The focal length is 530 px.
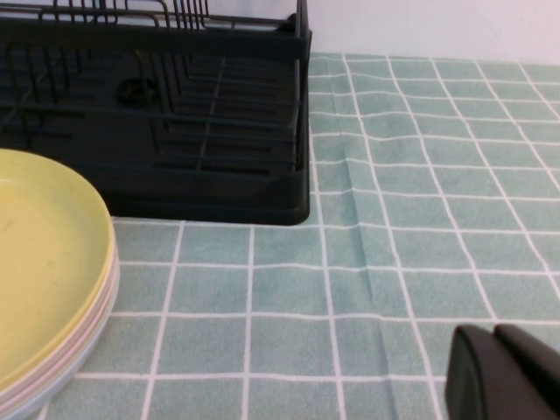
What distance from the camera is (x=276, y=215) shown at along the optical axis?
0.360m

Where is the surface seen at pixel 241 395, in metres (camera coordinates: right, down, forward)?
(-0.016, 0.090, 0.266)

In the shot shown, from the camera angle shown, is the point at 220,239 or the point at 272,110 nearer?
the point at 220,239

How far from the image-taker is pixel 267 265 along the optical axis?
0.334 metres

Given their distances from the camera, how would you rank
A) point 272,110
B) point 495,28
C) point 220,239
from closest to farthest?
point 220,239, point 272,110, point 495,28

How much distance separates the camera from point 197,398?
0.866ft

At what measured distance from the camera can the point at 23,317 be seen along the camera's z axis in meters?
0.274

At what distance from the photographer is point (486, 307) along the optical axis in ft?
1.048

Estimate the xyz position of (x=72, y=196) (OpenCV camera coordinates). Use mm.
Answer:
(-122, -12, 323)

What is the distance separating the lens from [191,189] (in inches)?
14.07

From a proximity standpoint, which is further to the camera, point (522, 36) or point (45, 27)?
point (522, 36)

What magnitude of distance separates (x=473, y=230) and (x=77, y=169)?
279 mm

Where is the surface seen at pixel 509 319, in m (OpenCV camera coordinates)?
(0.139, 0.061, 0.314)

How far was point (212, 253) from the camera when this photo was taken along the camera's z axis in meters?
0.340

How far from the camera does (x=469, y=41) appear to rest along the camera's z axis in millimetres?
601

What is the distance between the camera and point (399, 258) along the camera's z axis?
346 millimetres

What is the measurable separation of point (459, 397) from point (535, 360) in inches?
0.71

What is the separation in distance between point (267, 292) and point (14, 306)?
0.137m

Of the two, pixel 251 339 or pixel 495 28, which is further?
pixel 495 28

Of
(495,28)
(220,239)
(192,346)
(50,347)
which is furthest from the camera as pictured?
(495,28)

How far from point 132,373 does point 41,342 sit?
47 millimetres

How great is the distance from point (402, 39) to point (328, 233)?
34.0cm

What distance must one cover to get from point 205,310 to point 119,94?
255 millimetres
